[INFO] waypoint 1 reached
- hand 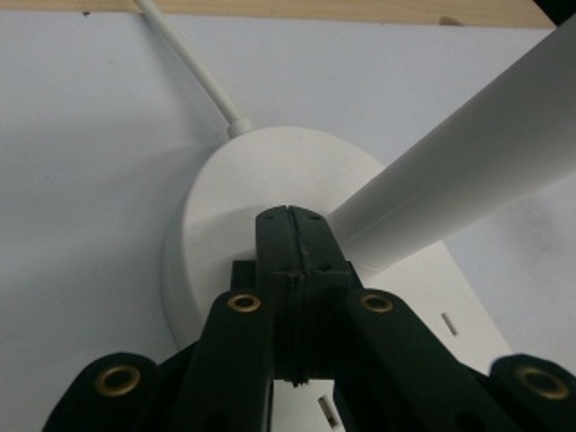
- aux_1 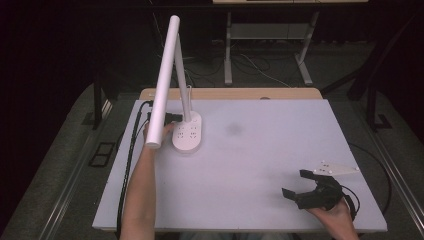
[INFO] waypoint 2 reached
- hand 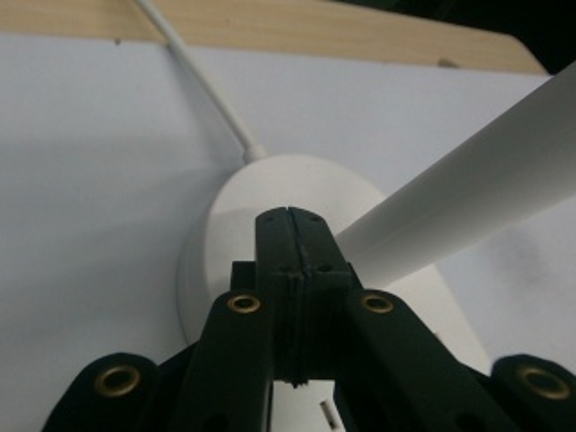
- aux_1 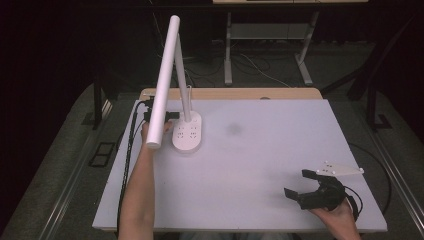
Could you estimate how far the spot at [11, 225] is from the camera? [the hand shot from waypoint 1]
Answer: 0.111 metres
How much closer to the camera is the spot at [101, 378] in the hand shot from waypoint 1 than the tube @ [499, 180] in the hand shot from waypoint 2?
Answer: 0.031 metres
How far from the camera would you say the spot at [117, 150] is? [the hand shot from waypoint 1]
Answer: 0.139 metres
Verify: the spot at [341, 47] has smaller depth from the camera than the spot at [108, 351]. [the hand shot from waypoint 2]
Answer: no
